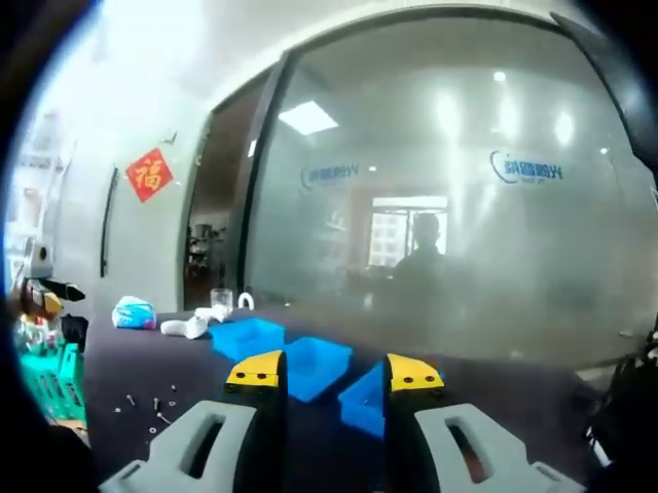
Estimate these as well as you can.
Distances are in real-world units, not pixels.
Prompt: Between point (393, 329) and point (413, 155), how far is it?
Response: approximately 0.509 metres

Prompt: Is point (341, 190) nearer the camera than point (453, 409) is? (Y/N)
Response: N

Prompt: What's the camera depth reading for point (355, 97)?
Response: approximately 0.677 metres

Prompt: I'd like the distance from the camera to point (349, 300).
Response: approximately 0.661 metres

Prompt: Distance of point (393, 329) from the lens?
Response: approximately 0.585 metres

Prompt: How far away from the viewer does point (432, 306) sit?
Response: approximately 0.534 metres

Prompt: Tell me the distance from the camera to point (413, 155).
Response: approximately 0.570 metres

